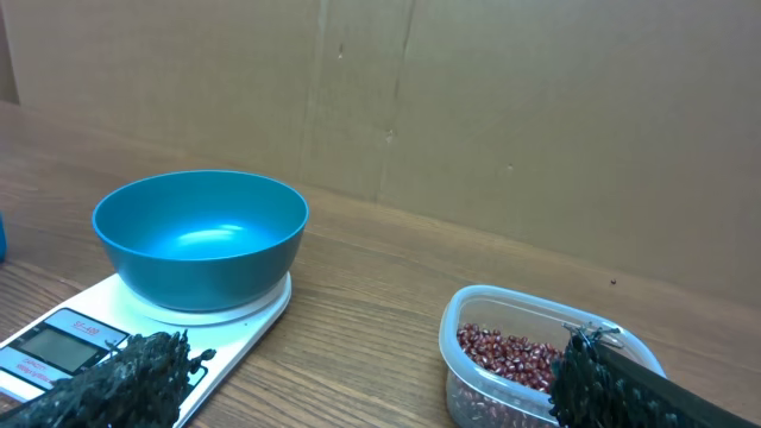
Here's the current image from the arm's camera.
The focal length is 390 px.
1. In a straight line, how far is the white scale at (x=56, y=346) from the fingertips, in centimetres? Use a full sentence.
The Euclidean distance from the gripper fingertips to the white scale at (x=56, y=346) is 30.3 centimeters.
2. Which way, and how far, should the hand shift sideways to be centered on the blue bowl at (x=199, y=230), in centimetres? Use a full sentence.
I need to move sideways to line up with the blue bowl at (x=199, y=230), and the move is 18.5 centimeters to the left.
3. Suppose you drive the end effector forward by 70 centimeters. Would you still come up short of the blue bowl at (x=199, y=230)?
No
